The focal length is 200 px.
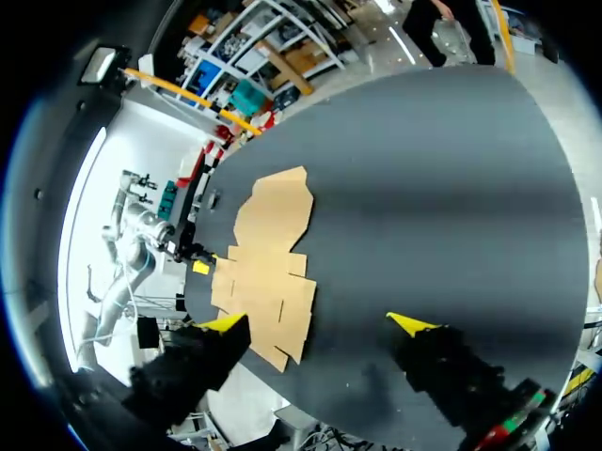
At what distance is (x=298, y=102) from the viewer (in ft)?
6.643

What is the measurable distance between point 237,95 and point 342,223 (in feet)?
8.864

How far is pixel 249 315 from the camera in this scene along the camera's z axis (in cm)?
39.2

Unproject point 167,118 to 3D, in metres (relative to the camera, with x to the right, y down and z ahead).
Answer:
(-2.507, -2.094, 2.151)

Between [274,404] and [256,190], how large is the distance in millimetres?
1721

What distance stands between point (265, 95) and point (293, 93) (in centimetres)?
54.3

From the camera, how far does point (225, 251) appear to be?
533mm

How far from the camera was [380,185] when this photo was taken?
0.275 m

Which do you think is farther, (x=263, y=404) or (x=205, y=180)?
(x=205, y=180)

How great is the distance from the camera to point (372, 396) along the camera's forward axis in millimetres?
200

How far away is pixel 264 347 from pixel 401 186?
1.225ft

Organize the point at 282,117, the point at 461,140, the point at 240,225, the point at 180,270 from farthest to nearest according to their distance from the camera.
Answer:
the point at 180,270 → the point at 282,117 → the point at 240,225 → the point at 461,140

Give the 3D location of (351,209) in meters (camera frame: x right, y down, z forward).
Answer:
(0.056, -0.050, 0.298)

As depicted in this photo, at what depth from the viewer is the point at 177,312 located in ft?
5.037

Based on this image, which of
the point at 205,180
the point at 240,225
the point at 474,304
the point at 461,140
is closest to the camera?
the point at 474,304

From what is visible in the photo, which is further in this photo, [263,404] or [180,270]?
[180,270]

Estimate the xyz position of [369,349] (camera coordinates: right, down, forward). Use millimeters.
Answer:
(72, 143, 226)

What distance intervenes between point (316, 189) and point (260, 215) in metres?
0.164

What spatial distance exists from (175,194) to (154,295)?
5.562ft

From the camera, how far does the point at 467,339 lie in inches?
6.05

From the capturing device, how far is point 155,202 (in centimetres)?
229.9

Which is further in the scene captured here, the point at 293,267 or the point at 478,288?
the point at 293,267

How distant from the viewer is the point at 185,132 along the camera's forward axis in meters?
2.570
